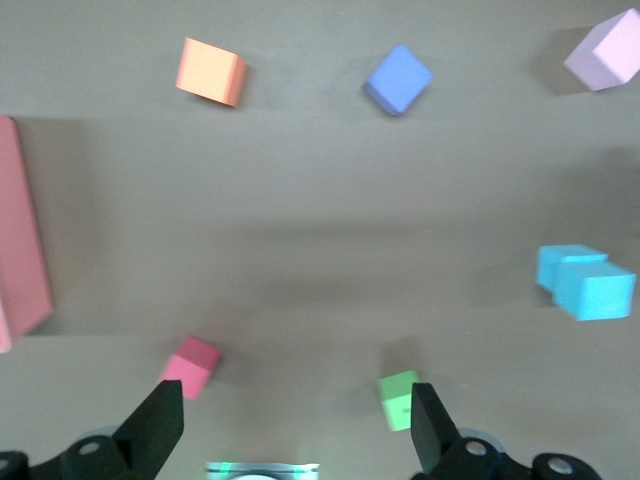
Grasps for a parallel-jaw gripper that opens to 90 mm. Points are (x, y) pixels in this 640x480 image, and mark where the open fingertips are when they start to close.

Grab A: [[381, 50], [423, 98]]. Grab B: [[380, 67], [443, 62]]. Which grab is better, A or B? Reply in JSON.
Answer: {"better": "A", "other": "finger_hits_object"}

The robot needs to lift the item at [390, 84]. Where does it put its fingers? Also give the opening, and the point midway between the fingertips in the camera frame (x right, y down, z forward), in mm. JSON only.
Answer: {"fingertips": [[373, 60], [417, 104]], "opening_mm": 80, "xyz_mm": [94, -210, 502]}

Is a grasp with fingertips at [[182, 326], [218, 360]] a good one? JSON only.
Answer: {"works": false, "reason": "slips"}

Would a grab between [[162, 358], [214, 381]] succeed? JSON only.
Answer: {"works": true}

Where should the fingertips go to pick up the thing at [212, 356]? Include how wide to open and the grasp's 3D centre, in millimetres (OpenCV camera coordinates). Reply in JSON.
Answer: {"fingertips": [[168, 353], [213, 377]], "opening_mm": 79, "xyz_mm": [-207, 190, 605]}

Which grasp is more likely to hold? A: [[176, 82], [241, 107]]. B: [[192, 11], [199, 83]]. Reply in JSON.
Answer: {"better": "A", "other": "finger_hits_object"}

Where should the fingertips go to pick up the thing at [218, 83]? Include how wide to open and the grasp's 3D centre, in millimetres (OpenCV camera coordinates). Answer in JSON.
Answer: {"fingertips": [[210, 39], [218, 109]], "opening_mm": 85, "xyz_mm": [-140, -218, 498]}

